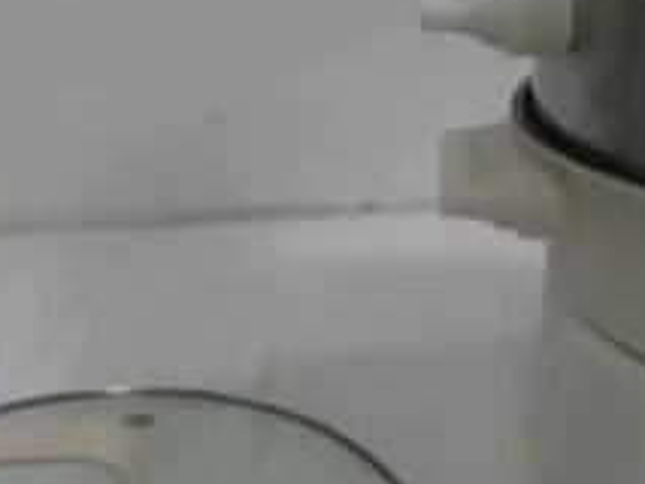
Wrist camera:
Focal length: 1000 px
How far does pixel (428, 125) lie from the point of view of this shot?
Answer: about 67.9 centimeters
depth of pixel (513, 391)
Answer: about 46.1 centimeters
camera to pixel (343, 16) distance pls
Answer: about 65.4 centimeters
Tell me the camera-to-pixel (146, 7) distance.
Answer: about 65.5 centimeters
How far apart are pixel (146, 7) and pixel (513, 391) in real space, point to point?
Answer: about 35.7 centimeters
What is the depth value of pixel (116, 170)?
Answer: about 69.4 centimeters
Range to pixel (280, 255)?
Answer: about 63.6 centimeters
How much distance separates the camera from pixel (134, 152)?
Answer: about 68.9 centimeters
